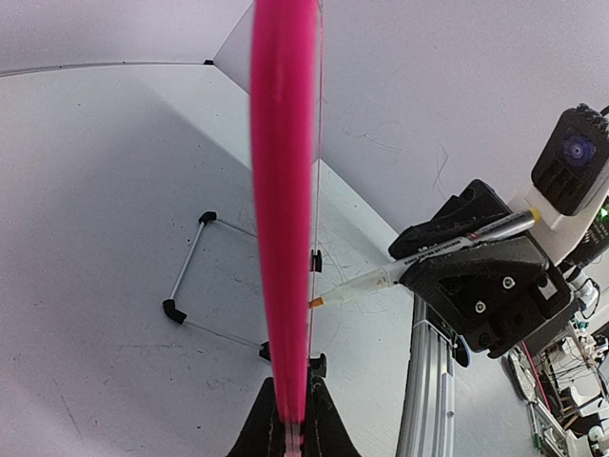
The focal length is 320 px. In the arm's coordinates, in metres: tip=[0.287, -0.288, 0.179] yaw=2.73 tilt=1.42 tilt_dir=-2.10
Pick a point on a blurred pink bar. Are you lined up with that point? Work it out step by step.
Blurred pink bar: at (283, 209)
Going straight down, the gripper lands at: (154, 454)
Error right in the image ~ -0.045 m (measured parallel to the ground, though from here the point appears right of the landing spot)
Error up in the image ~ -0.013 m (measured parallel to the ground, though from here the point appears above the landing spot)
Image right, in the arm's axes = (cos(yaw), sin(yaw)) = (cos(2.73), sin(2.73)) = (-0.916, 0.400)
Image up, in the arm's axes = (-sin(yaw), cos(yaw)) = (-0.400, -0.916)
Move = error right * image right + error up * image up = -0.045 * (-0.916, 0.400) + (-0.013) * (-0.400, -0.916) = (0.046, -0.006) m
Target = tip + move = (0.287, -0.288) + (0.046, -0.006) = (0.333, -0.294) m
Distance to move = sqrt(0.046**2 + (-0.006)**2) = 0.046 m
Lined up (within 0.02 m)? 0.046 >= 0.02, so no
